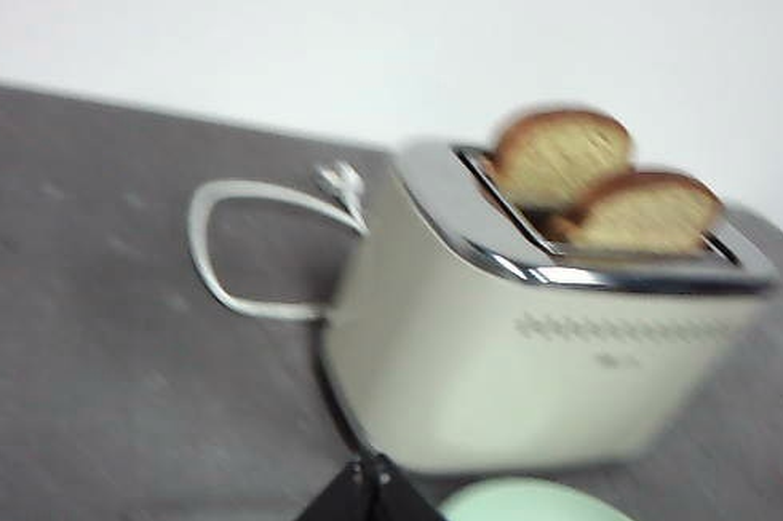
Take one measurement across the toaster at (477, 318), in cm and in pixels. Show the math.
Physical span ≈ 24.7 cm
Edges: (341, 280), (698, 381)
Apparent span = √((698 − 341)² + (381 − 280)²) = 371 px
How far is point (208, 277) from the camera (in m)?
0.57
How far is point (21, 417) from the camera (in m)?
0.42
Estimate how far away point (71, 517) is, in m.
0.38
